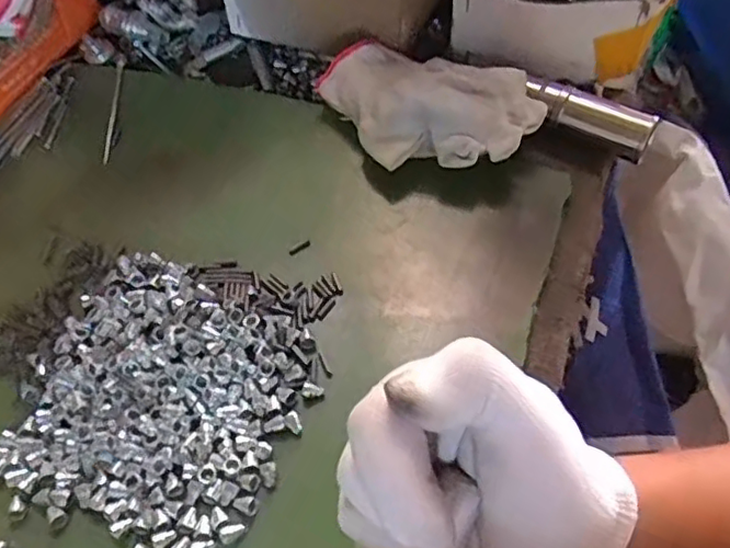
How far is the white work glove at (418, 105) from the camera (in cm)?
38.5
